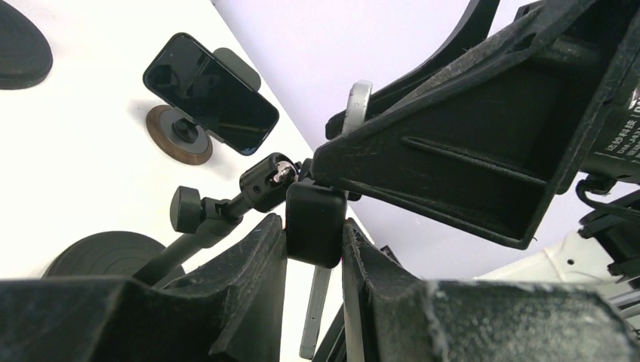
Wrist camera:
Would carrying the low stand at pixel (179, 136) to the black base plate at pixel (112, 253) move it farther from the camera or closer to the camera?
closer
Is the black phone too far for the gripper's fingertips, given they can travel 20 cm at most?
Yes.
Tell me if the gripper is on the right or left side of the black base plate at pixel (112, 253) as shown in the photo.
right
Regarding the picture, is the black phone down or up from the black base plate at pixel (112, 253)?
up
If the goal is to move the gripper toward the low stand at pixel (179, 136), is the correct sideways direction left or right?
left
